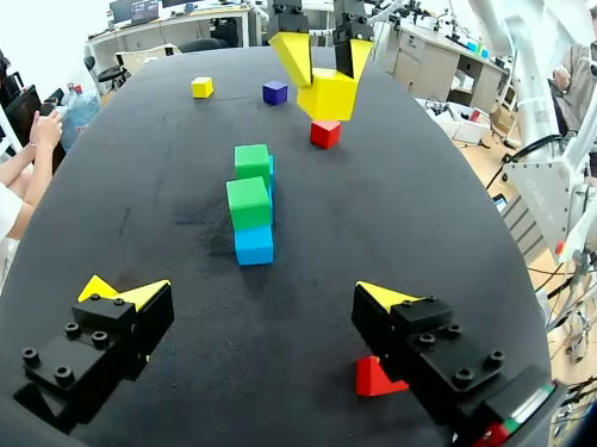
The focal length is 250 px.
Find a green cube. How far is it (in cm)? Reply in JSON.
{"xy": [246, 193], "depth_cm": 19.7}
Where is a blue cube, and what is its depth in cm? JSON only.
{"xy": [254, 244], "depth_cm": 20.1}
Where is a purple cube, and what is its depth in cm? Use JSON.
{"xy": [275, 92], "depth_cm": 39.0}
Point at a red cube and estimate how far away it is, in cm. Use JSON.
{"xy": [325, 131], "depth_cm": 30.9}
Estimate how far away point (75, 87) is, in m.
1.487
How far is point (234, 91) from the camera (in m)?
0.454
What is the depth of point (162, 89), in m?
0.487
